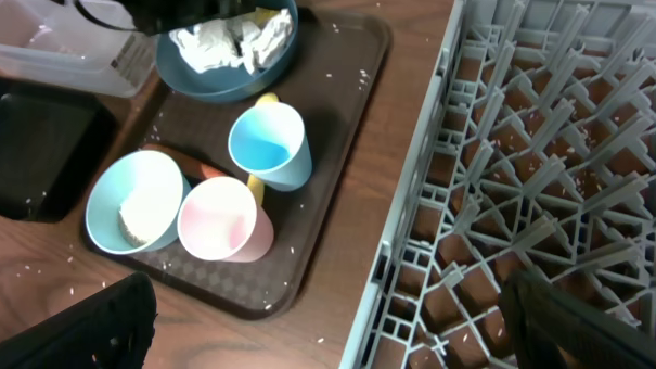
Relative to the gripper's fingertips, the more distant of the black tray at pixel (x=251, y=289) and the bowl at pixel (x=227, y=91) is the bowl.
Considering the pink cup at pixel (x=223, y=223) and the light blue cup at pixel (x=144, y=172), the object closer to the gripper's fingertips is the pink cup.
